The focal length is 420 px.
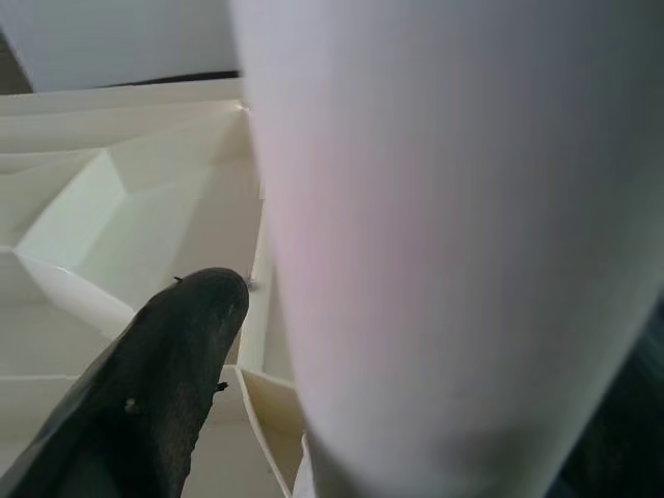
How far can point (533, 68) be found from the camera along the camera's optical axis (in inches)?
1.43

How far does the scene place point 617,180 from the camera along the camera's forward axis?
0.040 m

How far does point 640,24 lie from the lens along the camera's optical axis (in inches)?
1.38

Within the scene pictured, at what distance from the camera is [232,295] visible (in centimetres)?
9.0

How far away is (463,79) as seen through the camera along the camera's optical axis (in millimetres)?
38

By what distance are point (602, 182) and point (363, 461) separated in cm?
4.7

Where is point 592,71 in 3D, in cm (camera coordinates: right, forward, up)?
(2.3, 3.6, 1.5)

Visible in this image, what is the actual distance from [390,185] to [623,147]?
2.2cm

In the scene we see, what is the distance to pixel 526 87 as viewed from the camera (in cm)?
3.7

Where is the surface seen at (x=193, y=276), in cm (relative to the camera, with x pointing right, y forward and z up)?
(-3.0, 9.0, -0.7)

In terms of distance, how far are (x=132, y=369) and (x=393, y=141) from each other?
5.0cm

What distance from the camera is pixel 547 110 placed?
0.037 m

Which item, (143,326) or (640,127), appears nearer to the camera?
(640,127)

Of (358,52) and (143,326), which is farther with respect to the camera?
(143,326)

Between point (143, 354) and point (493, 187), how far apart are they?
2.17 inches

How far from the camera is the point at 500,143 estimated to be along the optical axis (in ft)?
0.126

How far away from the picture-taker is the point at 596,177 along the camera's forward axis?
39 millimetres

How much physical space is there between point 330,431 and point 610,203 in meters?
0.047

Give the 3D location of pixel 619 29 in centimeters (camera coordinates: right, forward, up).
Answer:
(2.4, 3.5, 1.8)

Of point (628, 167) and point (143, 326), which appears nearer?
point (628, 167)
